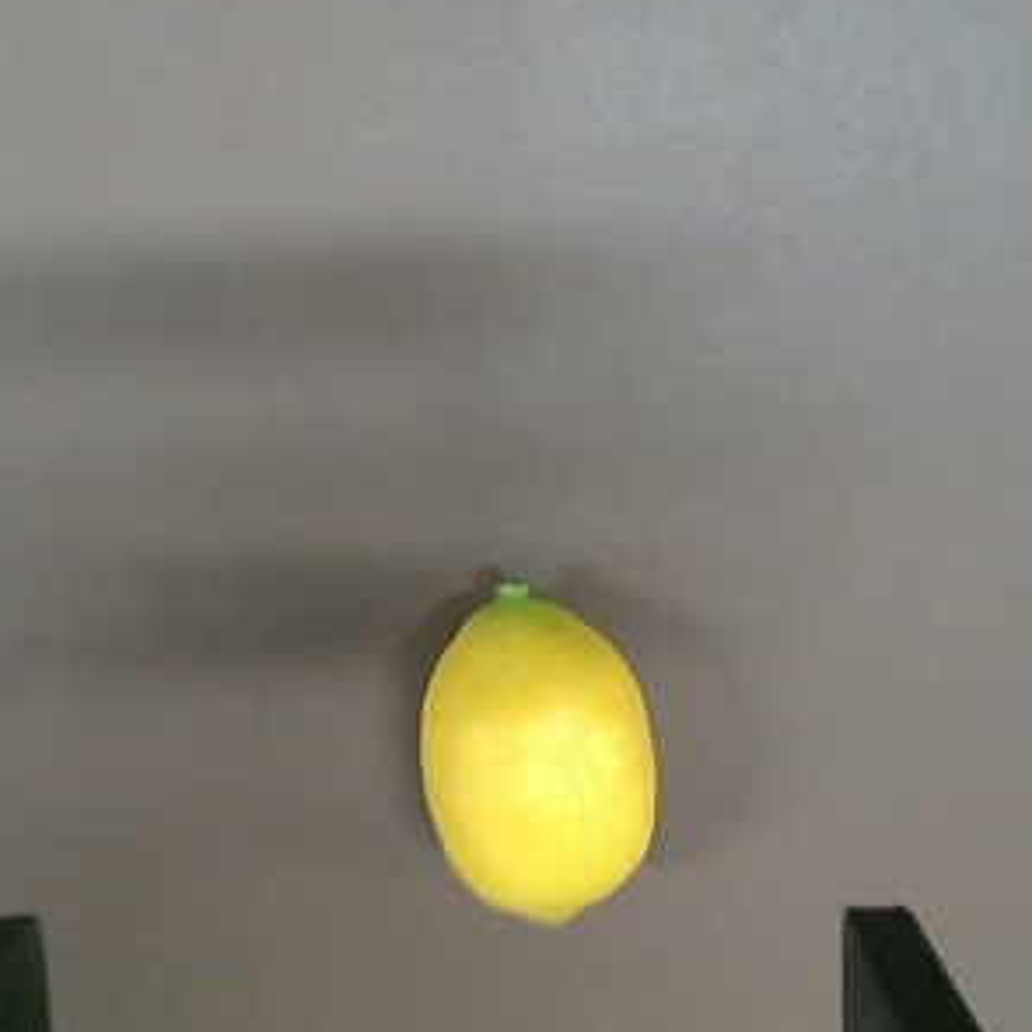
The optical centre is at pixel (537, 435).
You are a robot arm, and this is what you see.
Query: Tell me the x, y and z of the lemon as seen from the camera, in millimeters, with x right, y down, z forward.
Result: (-1, 77, 358)
